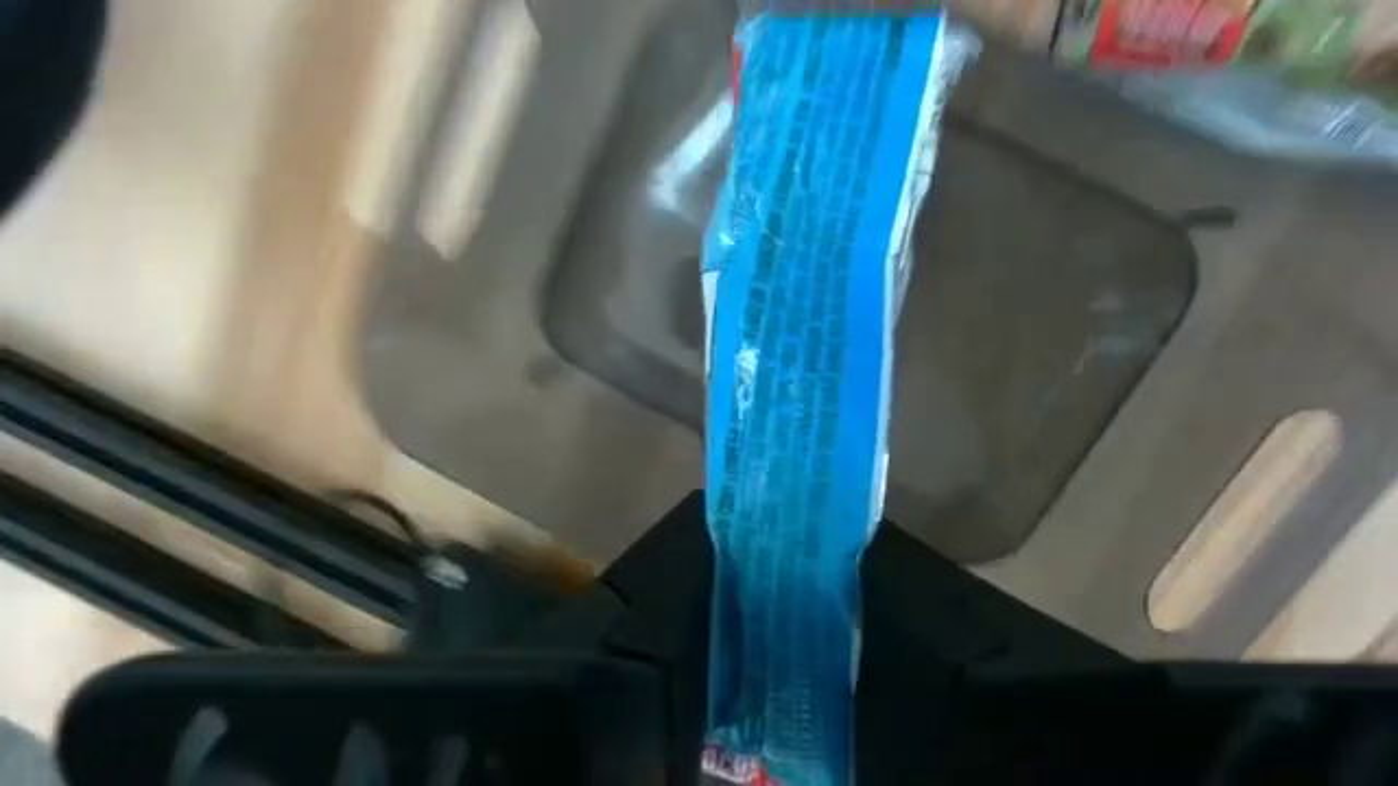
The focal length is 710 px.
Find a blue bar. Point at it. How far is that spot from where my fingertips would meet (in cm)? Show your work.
Where the fingertips would meet: at (769, 524), depth ≈ 11.0 cm
Blue bar: at (809, 372), depth ≈ 8.5 cm
Ahead = object depth - fingertip depth = 8.5 - 11.0 = -2.5 cm
Right of the fingertips ≈ 0.2 cm
Down from the fingertips ≈ -2.2 cm
Total distance = √(ahead² + right² + down²) = √((-2.5)² + 0.2² + (-2.2)²) = 3.3 cm
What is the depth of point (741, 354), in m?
0.09
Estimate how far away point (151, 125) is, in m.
0.24
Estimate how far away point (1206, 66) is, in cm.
16.5
